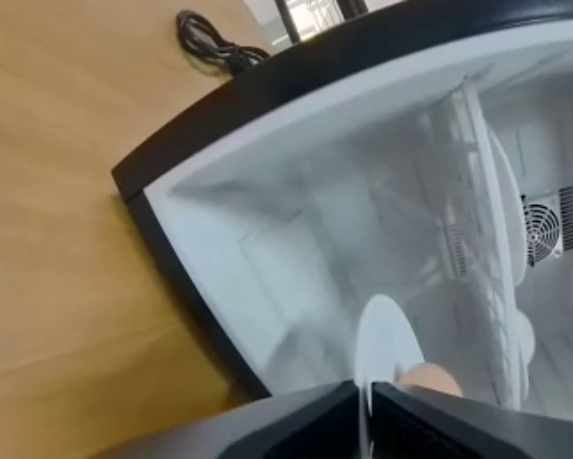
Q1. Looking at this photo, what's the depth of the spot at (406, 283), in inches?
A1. 12.6 inches

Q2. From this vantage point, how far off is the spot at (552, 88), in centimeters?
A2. 18.2 centimeters

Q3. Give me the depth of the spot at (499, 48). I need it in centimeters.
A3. 7.1 centimeters

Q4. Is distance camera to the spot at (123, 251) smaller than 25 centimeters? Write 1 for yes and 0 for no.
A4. 1

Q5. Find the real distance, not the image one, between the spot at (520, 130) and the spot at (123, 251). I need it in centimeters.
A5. 38.4 centimeters

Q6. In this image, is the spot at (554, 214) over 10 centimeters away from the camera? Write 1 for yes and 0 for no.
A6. 1

